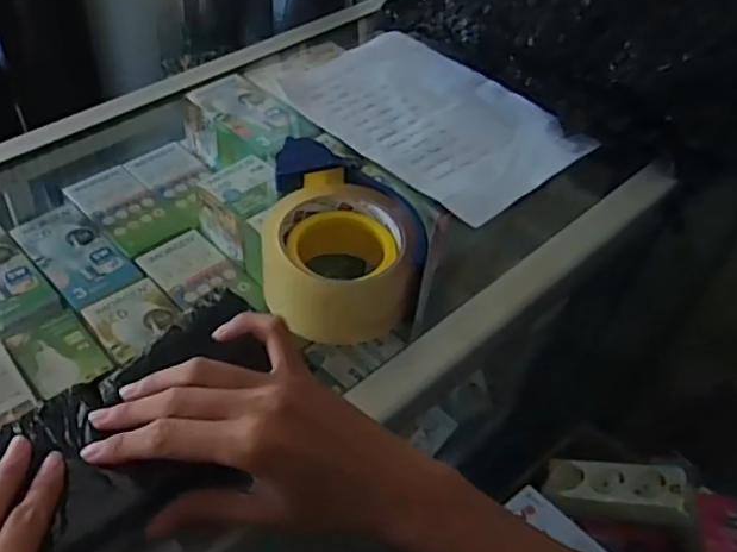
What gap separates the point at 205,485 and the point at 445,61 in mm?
547

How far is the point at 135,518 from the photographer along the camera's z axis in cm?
28.9

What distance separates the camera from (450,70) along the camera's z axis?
0.70m

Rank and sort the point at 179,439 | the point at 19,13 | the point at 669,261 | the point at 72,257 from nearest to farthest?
the point at 179,439 < the point at 72,257 < the point at 19,13 < the point at 669,261

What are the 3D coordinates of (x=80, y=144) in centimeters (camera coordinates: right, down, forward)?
(-26.2, -11.9, 59.2)

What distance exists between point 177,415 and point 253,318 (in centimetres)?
5.9

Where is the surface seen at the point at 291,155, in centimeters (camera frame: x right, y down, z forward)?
(-5.6, -8.5, 47.5)

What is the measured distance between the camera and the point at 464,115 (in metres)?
0.64

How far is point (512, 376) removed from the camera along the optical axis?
933 millimetres

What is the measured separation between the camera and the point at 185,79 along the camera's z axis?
643 millimetres

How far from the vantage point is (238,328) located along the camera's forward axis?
0.32 meters

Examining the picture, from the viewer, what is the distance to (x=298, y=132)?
60.5cm

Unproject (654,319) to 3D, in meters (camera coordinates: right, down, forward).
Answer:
(0.563, 0.088, 1.428)

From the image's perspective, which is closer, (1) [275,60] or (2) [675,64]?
(2) [675,64]

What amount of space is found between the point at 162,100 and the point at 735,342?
115.9cm

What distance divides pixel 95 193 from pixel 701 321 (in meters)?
1.18

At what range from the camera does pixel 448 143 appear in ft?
2.00

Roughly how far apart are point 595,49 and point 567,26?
0.03 m

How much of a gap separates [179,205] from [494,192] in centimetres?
28.1

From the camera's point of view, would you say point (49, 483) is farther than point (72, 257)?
No

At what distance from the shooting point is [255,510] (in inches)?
11.81

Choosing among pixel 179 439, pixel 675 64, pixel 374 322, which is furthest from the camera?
pixel 675 64
